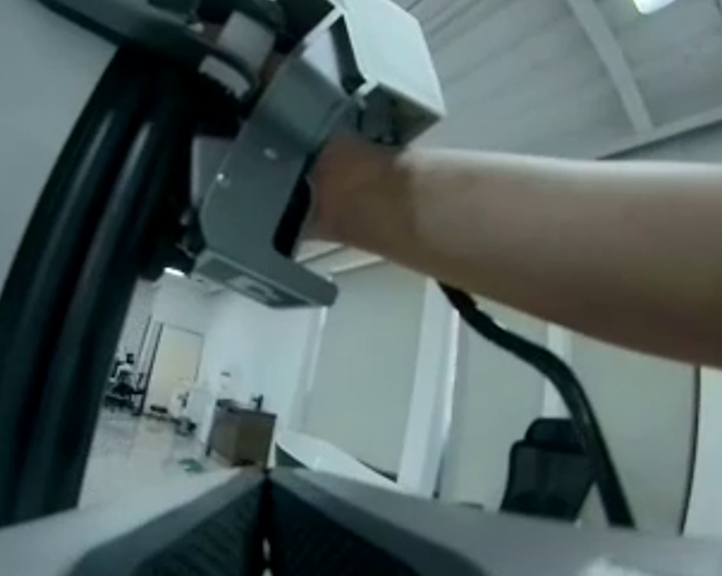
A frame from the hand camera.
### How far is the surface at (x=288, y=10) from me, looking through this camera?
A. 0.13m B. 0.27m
A

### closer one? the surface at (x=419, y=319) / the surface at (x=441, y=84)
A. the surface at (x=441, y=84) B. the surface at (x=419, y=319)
A

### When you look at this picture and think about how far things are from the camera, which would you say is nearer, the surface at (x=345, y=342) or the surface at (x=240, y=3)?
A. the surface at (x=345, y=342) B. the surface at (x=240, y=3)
B

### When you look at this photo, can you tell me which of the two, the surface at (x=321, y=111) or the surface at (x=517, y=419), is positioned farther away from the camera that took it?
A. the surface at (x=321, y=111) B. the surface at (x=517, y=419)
B

